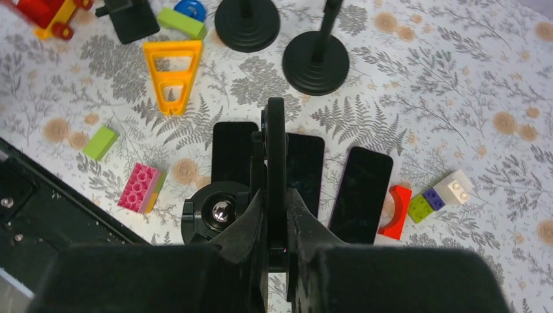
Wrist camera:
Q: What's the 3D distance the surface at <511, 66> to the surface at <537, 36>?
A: It comes to 82 millimeters.
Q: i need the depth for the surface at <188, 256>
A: Approximately 33 millimeters.
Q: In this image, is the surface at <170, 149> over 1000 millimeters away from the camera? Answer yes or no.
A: no
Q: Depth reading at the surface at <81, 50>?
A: Around 467 millimeters.
